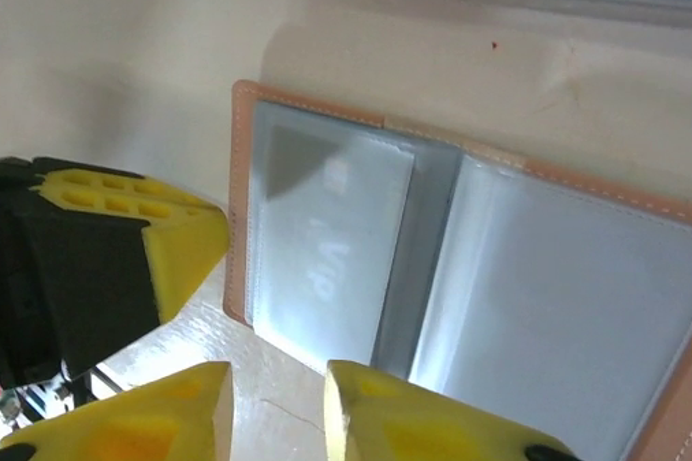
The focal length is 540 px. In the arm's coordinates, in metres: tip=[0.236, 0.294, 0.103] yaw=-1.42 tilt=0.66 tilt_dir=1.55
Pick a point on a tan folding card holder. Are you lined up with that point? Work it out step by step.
Tan folding card holder: pixel (535, 290)
Where the gripper would land if it went straight down: (452, 235)
Error right in the picture ≈ 0.024 m
Error up in the picture ≈ -0.011 m
Picture right, in the arm's axes = (cos(yaw), sin(yaw)) = (cos(-1.42), sin(-1.42)) = (0.150, -0.989)
Picture up, in the arm's axes = (-sin(yaw), cos(yaw)) = (0.989, 0.150)
Move = error right × picture right + error up × picture up = 0.024 × (0.150, -0.989) + (-0.011) × (0.989, 0.150) = (-0.007, -0.025) m
Goal = tip + move = (0.236, 0.294) + (-0.007, -0.025) = (0.229, 0.269) m
Distance to move = √((-0.007)² + (-0.025)²) = 0.026 m
Lined up (within 0.02 m)? 0.026 ≥ 0.02, so no
